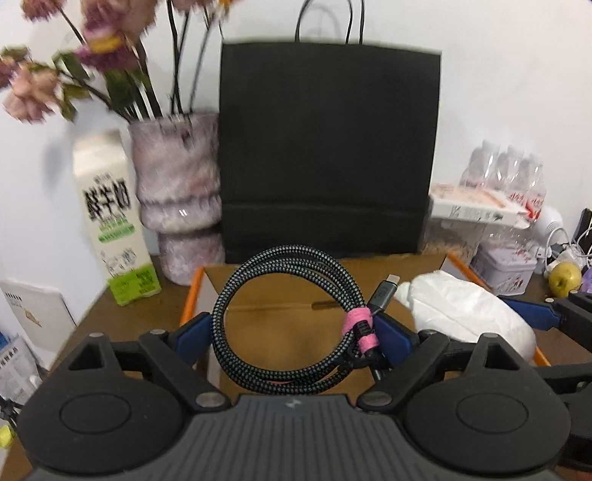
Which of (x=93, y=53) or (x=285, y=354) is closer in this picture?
(x=93, y=53)

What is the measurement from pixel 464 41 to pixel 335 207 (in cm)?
36.0

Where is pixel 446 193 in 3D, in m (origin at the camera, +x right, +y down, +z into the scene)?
(0.198, -0.063, 0.334)

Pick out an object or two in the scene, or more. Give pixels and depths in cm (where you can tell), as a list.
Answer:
- black paper bag (330, 154): 30.8 cm
- coiled braided cable (288, 317)
- flower vase (178, 199): 32.0 cm

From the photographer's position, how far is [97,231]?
29.2 cm

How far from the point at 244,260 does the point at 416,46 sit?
409mm

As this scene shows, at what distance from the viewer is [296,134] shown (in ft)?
0.984

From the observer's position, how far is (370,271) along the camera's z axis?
0.345 meters

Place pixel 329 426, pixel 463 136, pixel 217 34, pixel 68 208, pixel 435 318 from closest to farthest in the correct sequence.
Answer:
pixel 329 426
pixel 435 318
pixel 217 34
pixel 463 136
pixel 68 208

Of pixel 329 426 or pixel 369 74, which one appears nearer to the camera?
pixel 329 426

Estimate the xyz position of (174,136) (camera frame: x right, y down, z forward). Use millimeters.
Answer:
(-137, -119, 285)

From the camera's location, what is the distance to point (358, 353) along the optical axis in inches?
4.83

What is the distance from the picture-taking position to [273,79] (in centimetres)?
27.4

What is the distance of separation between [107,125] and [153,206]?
231 millimetres

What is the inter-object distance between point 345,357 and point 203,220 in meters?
0.273

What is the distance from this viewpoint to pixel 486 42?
0.994ft

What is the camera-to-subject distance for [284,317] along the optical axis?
34.1 centimetres

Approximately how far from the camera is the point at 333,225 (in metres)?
0.344
